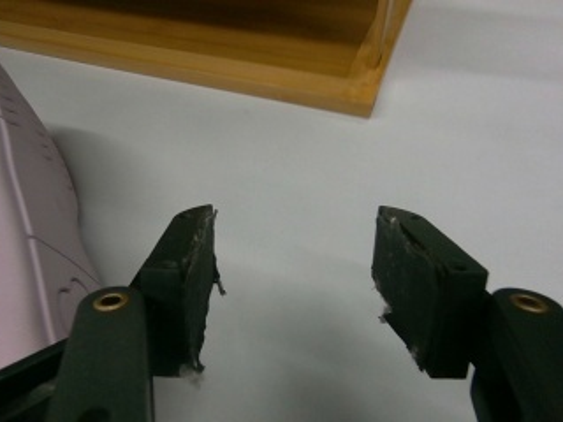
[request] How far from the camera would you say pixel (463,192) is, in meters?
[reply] 0.179m.
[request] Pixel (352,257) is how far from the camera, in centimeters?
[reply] 15.8cm.
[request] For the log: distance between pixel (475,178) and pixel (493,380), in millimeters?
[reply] 137mm.
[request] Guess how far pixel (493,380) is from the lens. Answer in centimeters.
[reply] 6.7cm.
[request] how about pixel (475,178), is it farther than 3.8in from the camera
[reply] Yes.
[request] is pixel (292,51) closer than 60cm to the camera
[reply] Yes.
